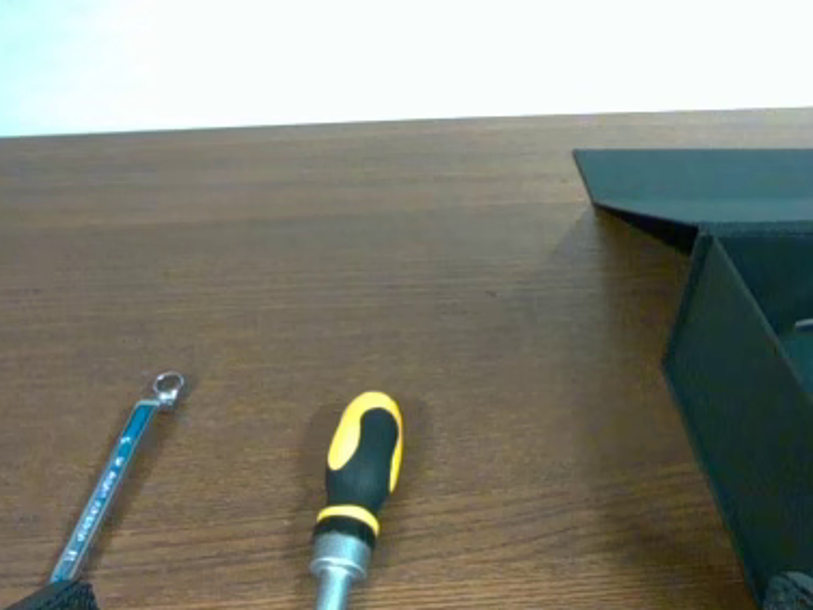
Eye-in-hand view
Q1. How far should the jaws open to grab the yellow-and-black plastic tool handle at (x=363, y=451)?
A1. Around 28 mm.

